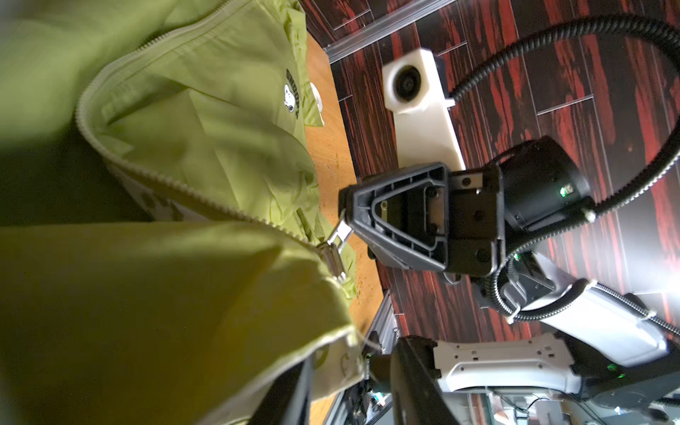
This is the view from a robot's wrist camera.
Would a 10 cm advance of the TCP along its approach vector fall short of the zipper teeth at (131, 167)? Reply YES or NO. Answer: NO
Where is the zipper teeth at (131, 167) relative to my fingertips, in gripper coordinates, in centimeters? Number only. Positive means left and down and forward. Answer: (+12.7, -4.9, +7.7)
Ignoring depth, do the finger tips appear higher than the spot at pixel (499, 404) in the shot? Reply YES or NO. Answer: YES
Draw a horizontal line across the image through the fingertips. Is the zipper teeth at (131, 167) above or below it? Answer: above
